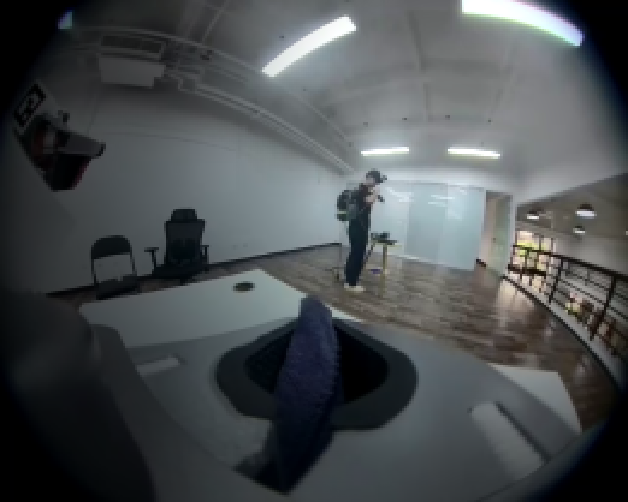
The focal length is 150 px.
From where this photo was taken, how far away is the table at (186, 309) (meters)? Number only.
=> 0.26
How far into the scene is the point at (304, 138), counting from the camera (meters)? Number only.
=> 2.63
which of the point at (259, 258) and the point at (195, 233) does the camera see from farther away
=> point at (259, 258)
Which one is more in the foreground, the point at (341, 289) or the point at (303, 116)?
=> point at (341, 289)
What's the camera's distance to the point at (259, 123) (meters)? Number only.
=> 2.21
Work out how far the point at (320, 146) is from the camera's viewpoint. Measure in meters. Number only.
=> 2.89
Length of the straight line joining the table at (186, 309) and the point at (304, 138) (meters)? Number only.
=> 3.39
